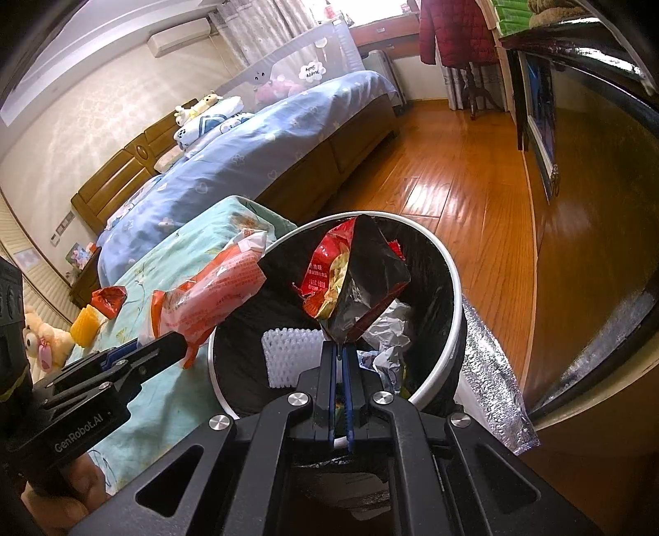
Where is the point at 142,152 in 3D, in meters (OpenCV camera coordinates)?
(-1.799, -1.229, 1.623)

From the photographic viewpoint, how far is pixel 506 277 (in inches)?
22.83

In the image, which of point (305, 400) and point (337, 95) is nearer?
point (305, 400)

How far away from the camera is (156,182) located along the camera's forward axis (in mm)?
1498

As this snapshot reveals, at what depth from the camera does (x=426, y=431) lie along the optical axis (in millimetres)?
66

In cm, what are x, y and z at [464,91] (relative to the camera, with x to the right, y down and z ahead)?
(98.8, -146.3, 132.4)

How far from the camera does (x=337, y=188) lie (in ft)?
3.53

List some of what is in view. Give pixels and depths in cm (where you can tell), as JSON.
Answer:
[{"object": "plush toy", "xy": [41, 337]}, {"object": "red wrapper", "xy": [109, 299]}, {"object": "red chip bag", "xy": [354, 280], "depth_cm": 10.8}]

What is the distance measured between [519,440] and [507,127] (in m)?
1.68

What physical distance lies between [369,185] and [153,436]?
3.786 ft

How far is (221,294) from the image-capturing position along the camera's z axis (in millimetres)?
154

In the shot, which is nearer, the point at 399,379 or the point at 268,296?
the point at 399,379

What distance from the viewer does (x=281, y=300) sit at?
9.75 inches

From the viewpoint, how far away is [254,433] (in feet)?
0.20

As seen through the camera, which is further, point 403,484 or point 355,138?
point 355,138

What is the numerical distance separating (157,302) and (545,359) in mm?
434

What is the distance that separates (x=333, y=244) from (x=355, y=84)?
52.20 inches

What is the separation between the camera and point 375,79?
108.2 centimetres
